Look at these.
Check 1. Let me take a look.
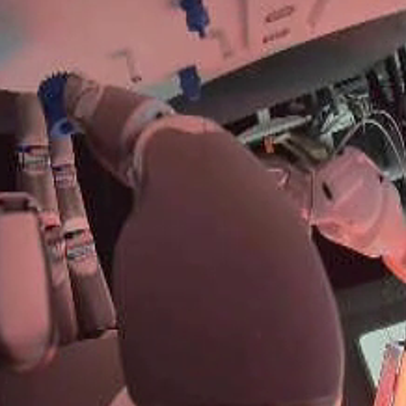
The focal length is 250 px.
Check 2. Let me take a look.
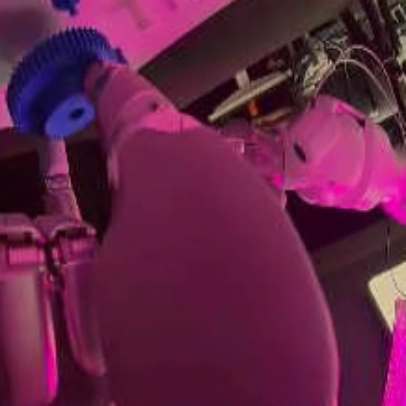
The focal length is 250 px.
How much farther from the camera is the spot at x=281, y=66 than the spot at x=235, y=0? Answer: 118.6 cm.
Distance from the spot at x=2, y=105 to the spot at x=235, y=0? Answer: 21.5 cm.
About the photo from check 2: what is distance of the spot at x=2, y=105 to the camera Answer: 13.1 cm.
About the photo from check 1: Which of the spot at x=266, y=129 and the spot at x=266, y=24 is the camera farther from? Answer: The spot at x=266, y=129.
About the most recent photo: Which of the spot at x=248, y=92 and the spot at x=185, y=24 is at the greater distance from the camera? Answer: The spot at x=248, y=92.
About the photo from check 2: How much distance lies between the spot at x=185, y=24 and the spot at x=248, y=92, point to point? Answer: 133.8 cm.
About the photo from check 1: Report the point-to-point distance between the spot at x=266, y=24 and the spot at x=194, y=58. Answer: 7.0 cm.
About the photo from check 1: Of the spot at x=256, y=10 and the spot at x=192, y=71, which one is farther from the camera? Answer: The spot at x=192, y=71.
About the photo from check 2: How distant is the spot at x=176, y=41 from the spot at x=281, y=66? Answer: 137.1 cm.
